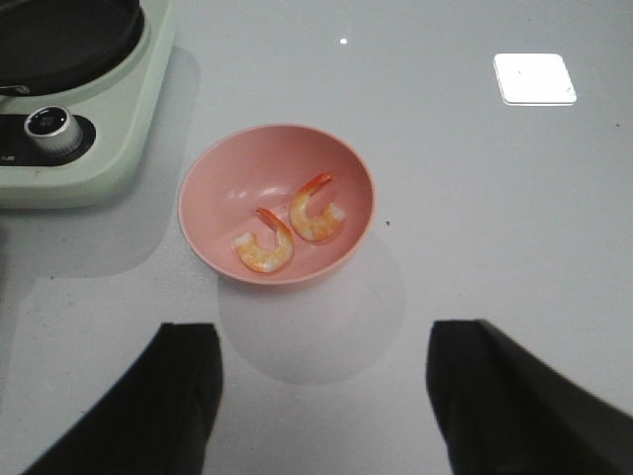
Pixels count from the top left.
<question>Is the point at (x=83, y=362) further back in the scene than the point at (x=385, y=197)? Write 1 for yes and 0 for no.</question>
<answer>0</answer>
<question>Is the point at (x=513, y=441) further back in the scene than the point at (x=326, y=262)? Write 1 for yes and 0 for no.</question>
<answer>0</answer>
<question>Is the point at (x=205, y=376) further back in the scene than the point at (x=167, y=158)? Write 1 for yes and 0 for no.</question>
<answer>0</answer>
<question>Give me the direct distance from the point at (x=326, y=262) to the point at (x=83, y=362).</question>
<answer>Approximately 17.9 cm.</answer>
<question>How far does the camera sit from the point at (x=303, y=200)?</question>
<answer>I'd estimate 38.0 cm.</answer>
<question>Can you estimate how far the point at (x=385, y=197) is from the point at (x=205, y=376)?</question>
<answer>Roughly 32.0 cm.</answer>
